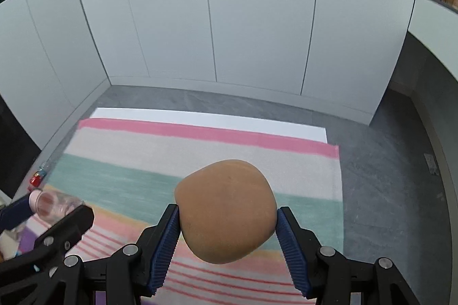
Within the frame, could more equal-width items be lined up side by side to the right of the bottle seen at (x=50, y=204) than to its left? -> Yes
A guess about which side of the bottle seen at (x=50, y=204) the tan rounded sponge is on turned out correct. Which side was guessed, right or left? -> Right
